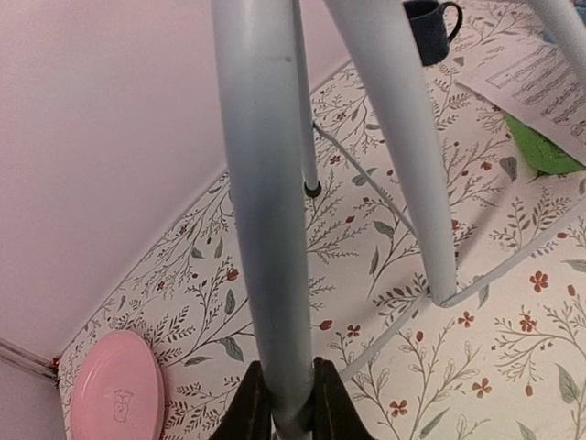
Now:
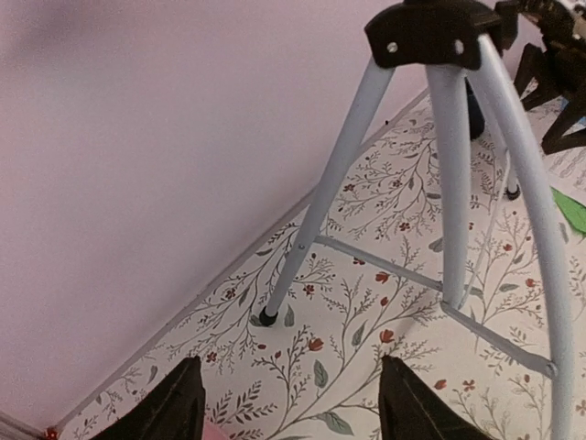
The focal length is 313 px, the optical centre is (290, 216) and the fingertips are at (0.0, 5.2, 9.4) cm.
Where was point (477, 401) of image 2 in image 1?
[358, 348]
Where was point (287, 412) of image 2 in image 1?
[200, 335]
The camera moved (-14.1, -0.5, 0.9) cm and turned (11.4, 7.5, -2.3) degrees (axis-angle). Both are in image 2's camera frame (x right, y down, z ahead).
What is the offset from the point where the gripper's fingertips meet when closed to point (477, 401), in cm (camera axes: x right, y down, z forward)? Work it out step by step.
In image 1: (358, 348)
Lens distortion: too large to triangulate
Depth by eye ≈ 20.3 cm
Right of the camera ≈ 16.1 cm
Down from the camera ≈ 15.9 cm
From the fingertips = (right, down, depth) − fingertips = (16.1, 15.9, 20.3) − (0.0, 5.2, 9.4) = (16.1, 10.7, 10.9) cm
Is that point where the fingertips would close? no
